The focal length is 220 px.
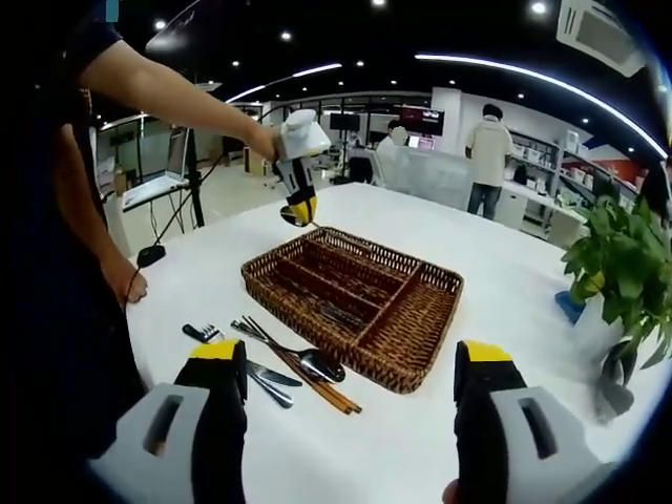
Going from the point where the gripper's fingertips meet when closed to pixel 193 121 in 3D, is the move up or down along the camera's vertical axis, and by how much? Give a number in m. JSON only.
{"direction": "up", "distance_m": 0.250}

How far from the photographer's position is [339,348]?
0.273 meters

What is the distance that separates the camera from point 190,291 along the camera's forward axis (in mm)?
373

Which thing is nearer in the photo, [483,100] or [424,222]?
[424,222]

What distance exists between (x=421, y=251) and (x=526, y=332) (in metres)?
0.357

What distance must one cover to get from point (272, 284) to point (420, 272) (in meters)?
0.300

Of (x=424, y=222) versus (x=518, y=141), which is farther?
(x=518, y=141)

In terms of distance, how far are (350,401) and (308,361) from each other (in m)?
0.080

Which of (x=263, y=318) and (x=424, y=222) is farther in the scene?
(x=424, y=222)

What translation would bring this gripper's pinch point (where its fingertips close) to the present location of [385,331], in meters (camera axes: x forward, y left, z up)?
(0.205, -0.051, -0.080)

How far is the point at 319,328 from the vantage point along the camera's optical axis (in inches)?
11.13

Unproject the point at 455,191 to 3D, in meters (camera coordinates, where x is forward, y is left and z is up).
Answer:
(1.054, -0.574, 0.290)

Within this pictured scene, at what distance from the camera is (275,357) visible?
27.9cm

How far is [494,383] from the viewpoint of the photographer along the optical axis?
0.203ft

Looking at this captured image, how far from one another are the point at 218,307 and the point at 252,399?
0.648 ft

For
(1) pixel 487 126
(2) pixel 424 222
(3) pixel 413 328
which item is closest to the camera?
(3) pixel 413 328

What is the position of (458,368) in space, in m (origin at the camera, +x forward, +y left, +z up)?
(0.092, -0.058, -0.063)

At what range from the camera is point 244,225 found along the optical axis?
2.203ft

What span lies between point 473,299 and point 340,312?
286 millimetres

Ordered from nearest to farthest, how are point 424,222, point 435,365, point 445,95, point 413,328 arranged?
point 435,365, point 413,328, point 424,222, point 445,95

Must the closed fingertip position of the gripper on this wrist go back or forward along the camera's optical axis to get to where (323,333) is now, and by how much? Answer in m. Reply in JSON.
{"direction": "forward", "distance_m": 0.154}

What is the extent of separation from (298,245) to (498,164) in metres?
2.102

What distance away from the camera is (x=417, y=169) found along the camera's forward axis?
115.1cm

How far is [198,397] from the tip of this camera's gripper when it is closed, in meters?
0.099

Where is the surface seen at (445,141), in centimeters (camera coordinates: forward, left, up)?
(399.1, -209.3, 222.6)

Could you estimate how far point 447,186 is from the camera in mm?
1069

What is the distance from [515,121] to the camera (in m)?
2.999
